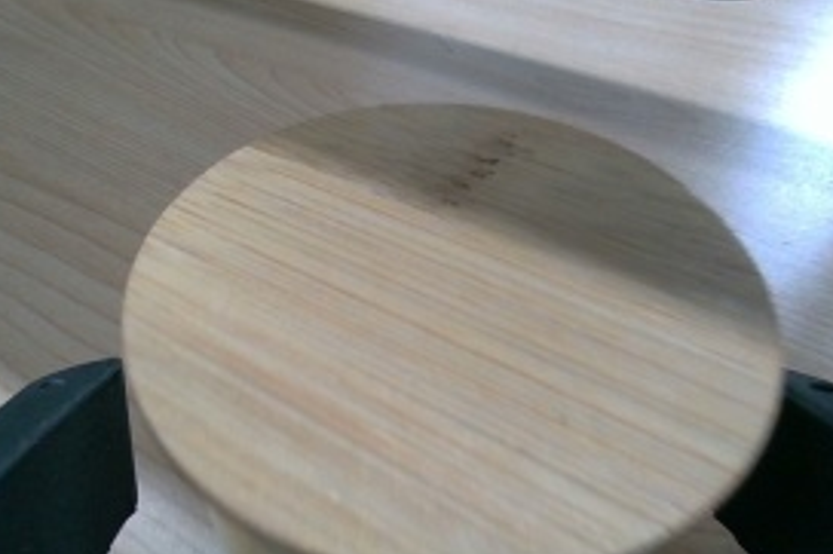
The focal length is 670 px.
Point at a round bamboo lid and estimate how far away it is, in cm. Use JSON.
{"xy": [451, 344], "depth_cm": 6.5}
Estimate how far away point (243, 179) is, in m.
0.083
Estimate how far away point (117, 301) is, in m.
0.186
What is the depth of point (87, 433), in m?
0.081
